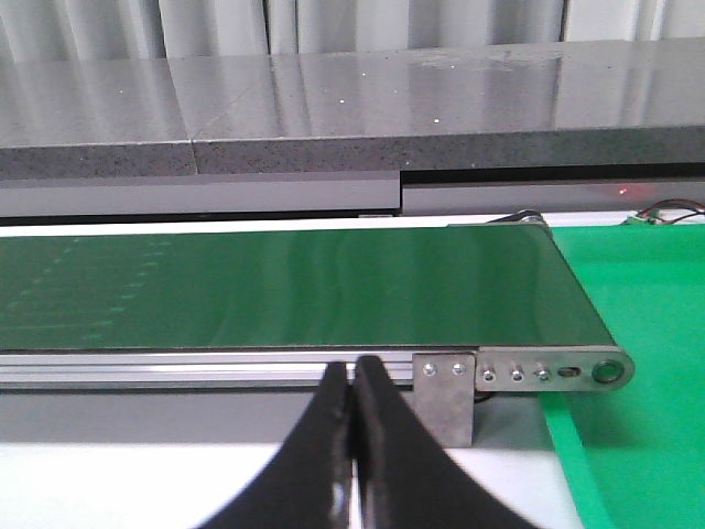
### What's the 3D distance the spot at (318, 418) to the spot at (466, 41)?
Just about 108.1 cm.

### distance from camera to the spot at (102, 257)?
Around 41.2 cm.

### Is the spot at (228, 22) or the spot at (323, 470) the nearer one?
The spot at (323, 470) is closer to the camera.

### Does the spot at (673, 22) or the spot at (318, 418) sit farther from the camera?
Probably the spot at (673, 22).

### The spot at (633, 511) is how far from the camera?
Roughly 28.0 cm.

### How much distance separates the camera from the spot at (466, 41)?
Estimated at 105.1 cm.

